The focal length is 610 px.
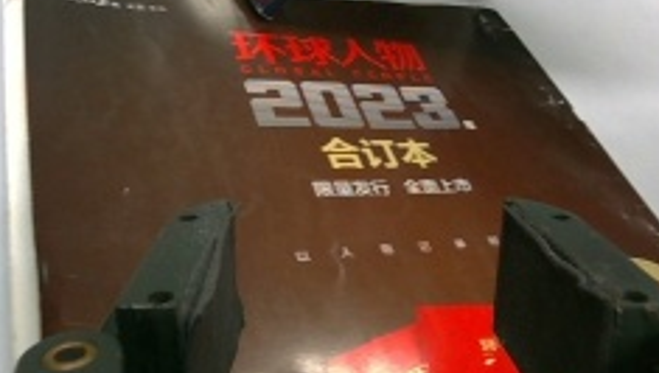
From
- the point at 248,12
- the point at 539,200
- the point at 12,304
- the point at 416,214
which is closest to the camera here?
the point at 12,304

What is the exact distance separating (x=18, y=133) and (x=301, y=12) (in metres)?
0.123

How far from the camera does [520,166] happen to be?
0.729ft

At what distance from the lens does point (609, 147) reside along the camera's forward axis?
25.6 cm

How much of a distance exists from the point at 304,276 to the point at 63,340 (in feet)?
0.311

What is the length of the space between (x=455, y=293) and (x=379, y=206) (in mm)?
35

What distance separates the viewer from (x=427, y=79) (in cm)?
24.3

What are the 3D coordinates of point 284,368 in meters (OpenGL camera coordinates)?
(-0.011, -0.043, -0.141)

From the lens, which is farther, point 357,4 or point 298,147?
point 357,4

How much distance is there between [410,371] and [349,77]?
0.117 metres

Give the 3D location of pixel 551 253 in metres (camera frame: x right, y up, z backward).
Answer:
(0.031, -0.009, -0.086)

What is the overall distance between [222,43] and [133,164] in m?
0.069

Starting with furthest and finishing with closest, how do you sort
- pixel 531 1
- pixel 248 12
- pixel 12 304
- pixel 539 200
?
pixel 531 1 > pixel 248 12 > pixel 539 200 > pixel 12 304

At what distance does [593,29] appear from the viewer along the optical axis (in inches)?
13.04

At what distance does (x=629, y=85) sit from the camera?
300mm

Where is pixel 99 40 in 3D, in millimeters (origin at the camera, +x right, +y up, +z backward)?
(-75, 48, -198)

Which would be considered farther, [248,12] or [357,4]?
[357,4]

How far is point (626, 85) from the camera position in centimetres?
29.9

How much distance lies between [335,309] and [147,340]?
0.091 m

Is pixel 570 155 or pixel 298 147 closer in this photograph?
pixel 298 147

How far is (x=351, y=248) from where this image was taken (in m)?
0.172

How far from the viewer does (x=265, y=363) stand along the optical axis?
140 mm

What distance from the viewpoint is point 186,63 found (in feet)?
0.671
